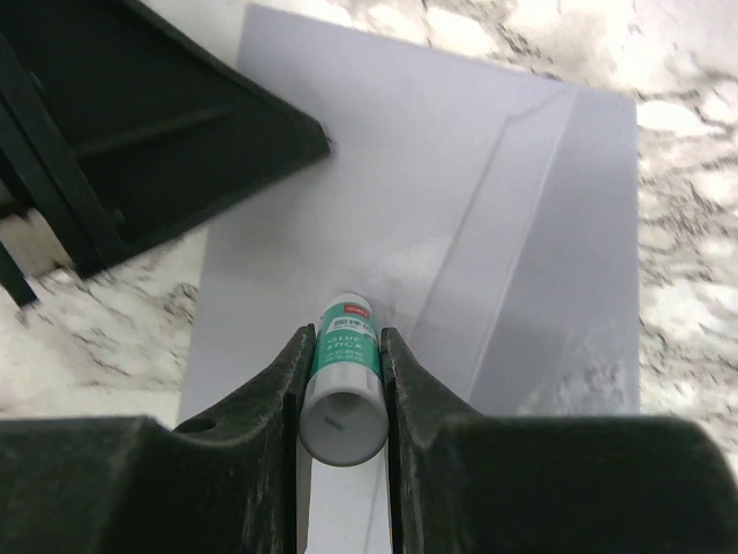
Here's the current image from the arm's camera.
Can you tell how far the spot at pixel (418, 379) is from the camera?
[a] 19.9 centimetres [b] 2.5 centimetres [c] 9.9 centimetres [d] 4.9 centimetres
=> c
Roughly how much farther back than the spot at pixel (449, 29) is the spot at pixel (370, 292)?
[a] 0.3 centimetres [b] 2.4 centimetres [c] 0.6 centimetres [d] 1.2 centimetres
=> b
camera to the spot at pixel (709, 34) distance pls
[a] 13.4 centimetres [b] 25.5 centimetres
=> a
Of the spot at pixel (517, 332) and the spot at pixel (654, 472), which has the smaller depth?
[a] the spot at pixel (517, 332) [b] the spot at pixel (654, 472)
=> b
